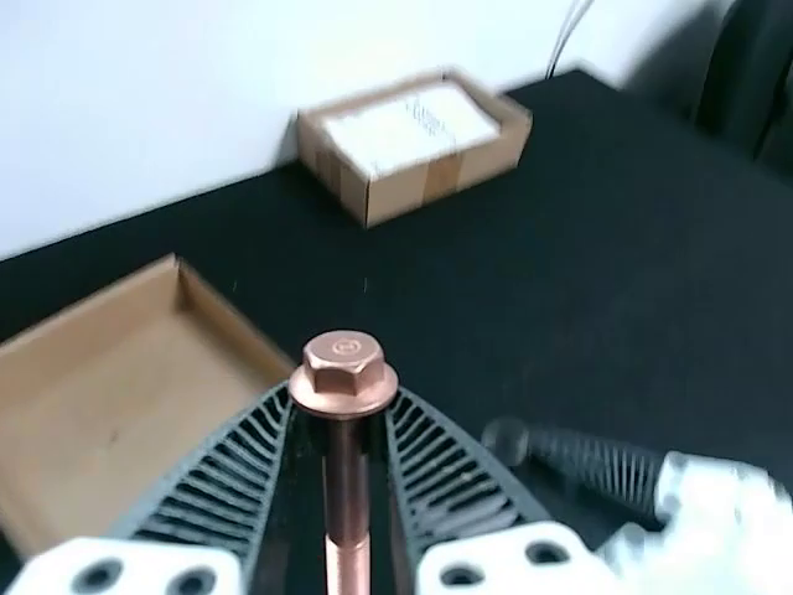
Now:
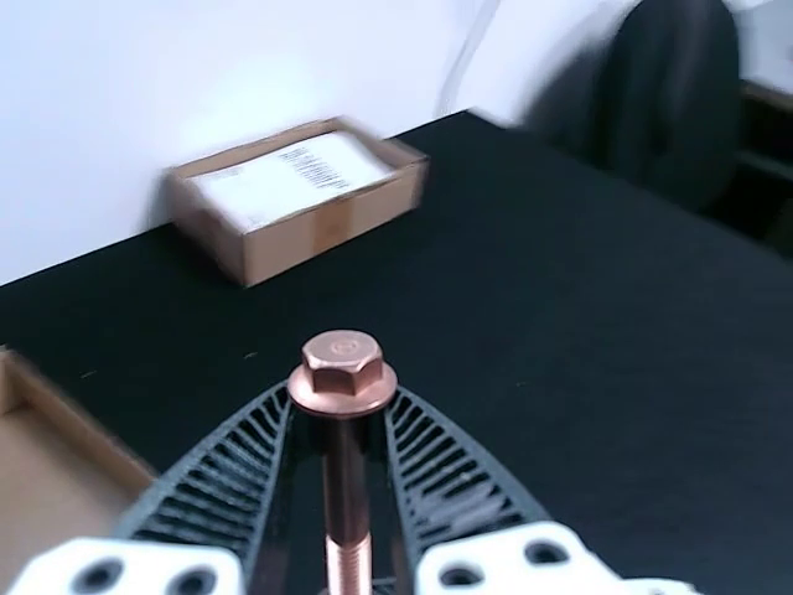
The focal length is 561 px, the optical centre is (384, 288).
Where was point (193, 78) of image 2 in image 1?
[334, 31]
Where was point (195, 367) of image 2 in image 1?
[319, 290]
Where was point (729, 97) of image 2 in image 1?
out of view
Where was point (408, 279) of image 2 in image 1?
[506, 232]
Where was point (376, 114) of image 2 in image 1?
[488, 69]
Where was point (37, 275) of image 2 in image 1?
[195, 199]
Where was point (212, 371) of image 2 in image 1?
[333, 295]
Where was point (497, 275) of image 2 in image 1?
[591, 236]
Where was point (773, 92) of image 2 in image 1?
out of view
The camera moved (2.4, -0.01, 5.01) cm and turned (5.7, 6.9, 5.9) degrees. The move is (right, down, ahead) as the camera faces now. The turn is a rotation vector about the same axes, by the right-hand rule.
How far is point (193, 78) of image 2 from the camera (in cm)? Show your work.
Same point in image 1: (334, 31)
Lens distortion: small
With the camera's turn undone = (334, 31) rotated by (-5.7, -6.9, -5.9) degrees = (245, 101)
Disparity in x = 245 - 193 = 52 px
Pixels from centre = 245 - 384 = -139 px
Depth = (focal length · move right - pixels from centre · move ahead) / disparity = (561 · 2.4 - (-139) · 5.01) / 52 = (1346.4 - (-696.39)) / 52 = 2042.79 / 52 = 39.3 cm
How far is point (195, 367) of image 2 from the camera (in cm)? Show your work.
Same point in image 1: (319, 290)
Lens distortion: small
With the camera's turn undone = (319, 290) rotated by (-5.7, -6.9, -5.9) degrees = (252, 357)
Disparity in x = 252 - 195 = 57 px
Pixels from centre = 252 - 384 = -132 px
Depth = (focal length · move right - pixels from centre · move ahead) / disparity = (561 · 2.4 - (-132) · 5.01) / 57 = (1346.4 - (-661.32)) / 57 = 2007.72 / 57 = 35.2 cm
